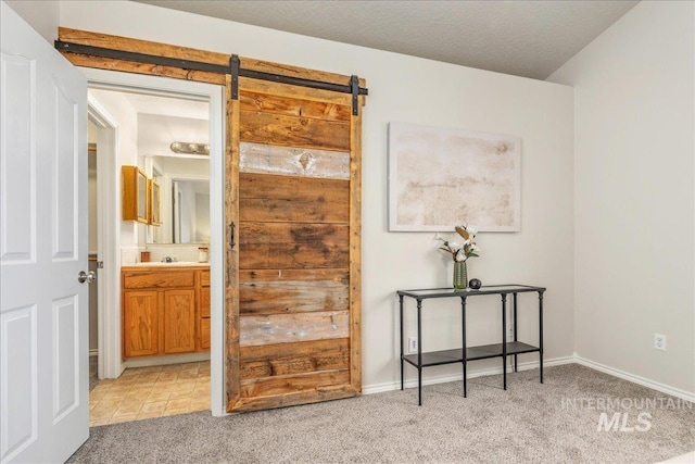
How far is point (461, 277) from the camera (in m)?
3.049
